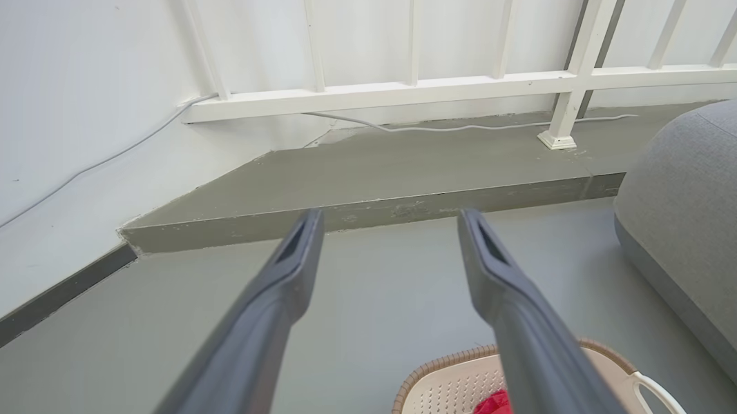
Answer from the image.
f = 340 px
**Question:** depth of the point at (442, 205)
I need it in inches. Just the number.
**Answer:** 28.5

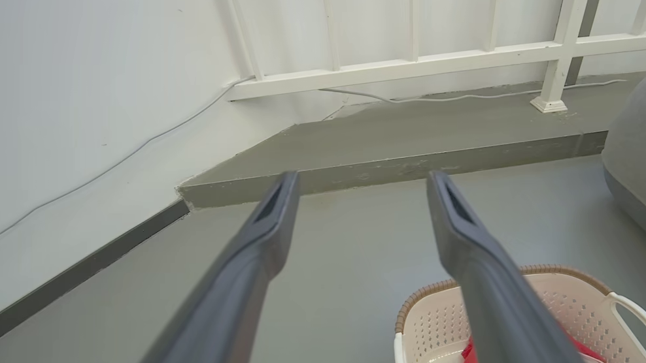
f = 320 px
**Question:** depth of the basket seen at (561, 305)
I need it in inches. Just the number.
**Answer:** 17.0

